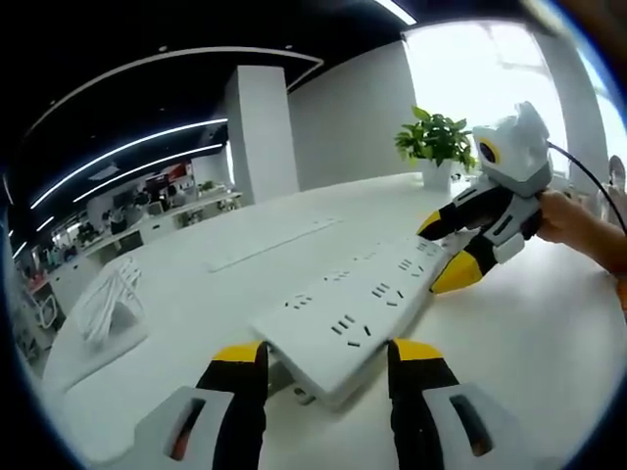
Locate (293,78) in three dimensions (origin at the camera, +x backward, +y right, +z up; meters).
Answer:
(-2.716, -0.515, 2.907)

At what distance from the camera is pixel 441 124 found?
0.664 meters

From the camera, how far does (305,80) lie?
9.120 feet

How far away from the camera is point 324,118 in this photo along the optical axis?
2.851 metres

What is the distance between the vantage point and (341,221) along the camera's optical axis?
1.501ft

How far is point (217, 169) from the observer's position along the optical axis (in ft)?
13.802

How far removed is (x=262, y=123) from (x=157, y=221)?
1.873m

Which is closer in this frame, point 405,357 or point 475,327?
point 405,357

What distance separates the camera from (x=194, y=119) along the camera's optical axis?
3223 millimetres

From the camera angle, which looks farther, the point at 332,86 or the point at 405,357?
the point at 332,86

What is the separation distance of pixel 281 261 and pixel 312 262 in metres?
0.050

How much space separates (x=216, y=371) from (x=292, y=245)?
11.82 inches

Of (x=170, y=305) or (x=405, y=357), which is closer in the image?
(x=405, y=357)

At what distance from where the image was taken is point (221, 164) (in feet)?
13.962

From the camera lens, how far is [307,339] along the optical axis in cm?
10.4

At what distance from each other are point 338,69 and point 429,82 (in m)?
1.449

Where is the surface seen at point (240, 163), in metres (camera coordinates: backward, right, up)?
(-2.614, -1.171, 1.175)

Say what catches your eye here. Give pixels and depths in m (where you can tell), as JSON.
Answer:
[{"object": "white desk", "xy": [549, 333]}, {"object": "potted plant", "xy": [436, 142], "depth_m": 0.666}, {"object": "flat cable-cover panel", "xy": [274, 240]}, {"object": "long white power strip", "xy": [362, 294], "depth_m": 0.140}, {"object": "coiled white charger cable", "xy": [108, 294]}]
